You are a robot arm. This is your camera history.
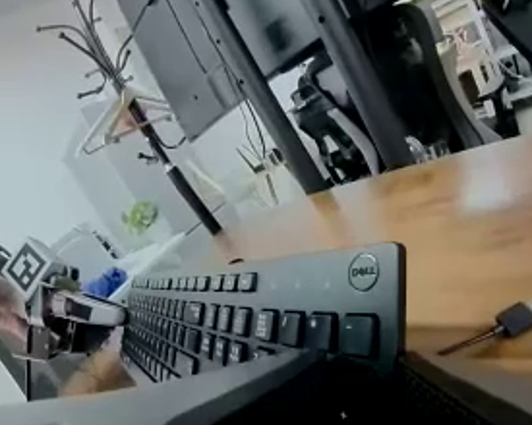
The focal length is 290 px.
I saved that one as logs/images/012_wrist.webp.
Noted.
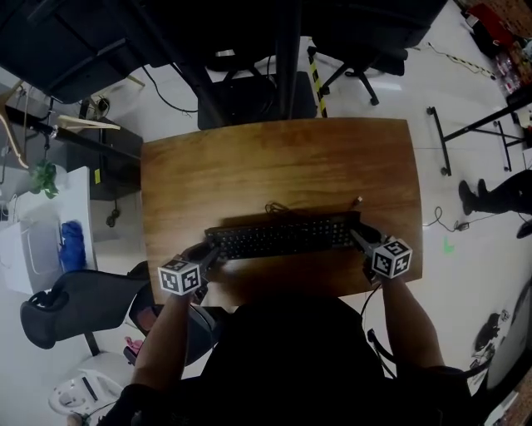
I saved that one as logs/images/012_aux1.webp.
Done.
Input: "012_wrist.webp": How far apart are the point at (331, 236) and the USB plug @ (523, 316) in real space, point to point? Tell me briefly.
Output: Close to 26.8 cm.
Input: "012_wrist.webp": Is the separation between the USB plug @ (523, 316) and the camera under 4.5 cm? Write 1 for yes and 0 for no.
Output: 0
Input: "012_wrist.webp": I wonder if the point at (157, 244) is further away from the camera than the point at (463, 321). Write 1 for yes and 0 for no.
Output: 1
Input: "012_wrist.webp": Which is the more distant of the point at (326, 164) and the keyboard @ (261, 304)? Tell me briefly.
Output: The point at (326, 164), I'd say.
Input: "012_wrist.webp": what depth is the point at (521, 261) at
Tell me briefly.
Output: The camera is 14.0 cm from the point at (521, 261).
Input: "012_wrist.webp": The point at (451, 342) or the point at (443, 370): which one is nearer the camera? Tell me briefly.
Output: That would be the point at (443, 370).
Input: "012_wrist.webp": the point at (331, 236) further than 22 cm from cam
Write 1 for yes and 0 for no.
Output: 1
